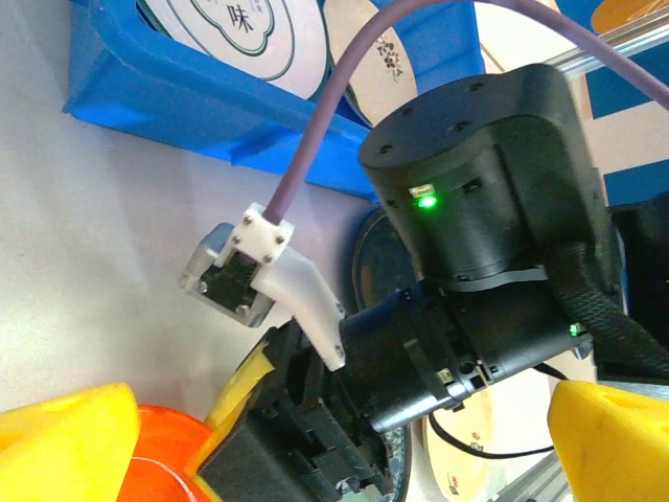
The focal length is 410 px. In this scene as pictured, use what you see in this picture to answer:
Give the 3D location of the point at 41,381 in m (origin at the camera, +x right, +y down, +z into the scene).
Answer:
(-0.135, 0.060, 0.187)

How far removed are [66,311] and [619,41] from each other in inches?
36.84

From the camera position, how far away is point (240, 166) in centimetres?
29.2

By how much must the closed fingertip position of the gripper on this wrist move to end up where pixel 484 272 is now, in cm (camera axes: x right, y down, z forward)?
(5.1, -2.7, 5.0)

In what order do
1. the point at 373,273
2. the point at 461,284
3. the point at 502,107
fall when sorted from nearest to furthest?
1. the point at 502,107
2. the point at 461,284
3. the point at 373,273

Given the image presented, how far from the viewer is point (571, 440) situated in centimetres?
8.6

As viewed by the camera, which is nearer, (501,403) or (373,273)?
(373,273)

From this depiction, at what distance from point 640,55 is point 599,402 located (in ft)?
2.995

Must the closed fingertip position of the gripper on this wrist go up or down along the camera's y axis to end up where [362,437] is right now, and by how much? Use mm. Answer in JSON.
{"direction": "down", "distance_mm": 42}

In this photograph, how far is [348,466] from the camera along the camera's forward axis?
16.1 centimetres

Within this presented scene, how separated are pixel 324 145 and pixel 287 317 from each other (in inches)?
4.97

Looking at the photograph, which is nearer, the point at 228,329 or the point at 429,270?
the point at 429,270

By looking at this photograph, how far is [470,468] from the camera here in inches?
17.52

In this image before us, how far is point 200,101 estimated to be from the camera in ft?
0.645

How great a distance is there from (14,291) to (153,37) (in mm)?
130

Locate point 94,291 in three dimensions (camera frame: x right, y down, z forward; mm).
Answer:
(-123, 21, 209)

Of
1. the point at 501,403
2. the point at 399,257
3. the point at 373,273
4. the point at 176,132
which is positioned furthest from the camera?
the point at 501,403

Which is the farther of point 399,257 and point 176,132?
point 399,257

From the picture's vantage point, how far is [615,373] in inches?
5.23

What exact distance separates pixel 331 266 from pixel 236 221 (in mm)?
97

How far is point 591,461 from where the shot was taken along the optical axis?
79 millimetres

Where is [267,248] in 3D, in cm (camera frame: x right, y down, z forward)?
(-2.6, -0.1, 15.6)

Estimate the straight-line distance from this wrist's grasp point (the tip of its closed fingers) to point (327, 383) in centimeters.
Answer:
7.4

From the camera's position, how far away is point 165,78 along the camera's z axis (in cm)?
16.3

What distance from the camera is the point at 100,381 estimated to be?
20.5 centimetres

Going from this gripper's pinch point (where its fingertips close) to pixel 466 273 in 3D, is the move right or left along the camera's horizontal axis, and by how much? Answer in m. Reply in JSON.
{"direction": "right", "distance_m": 0.045}

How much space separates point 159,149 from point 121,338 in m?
0.113
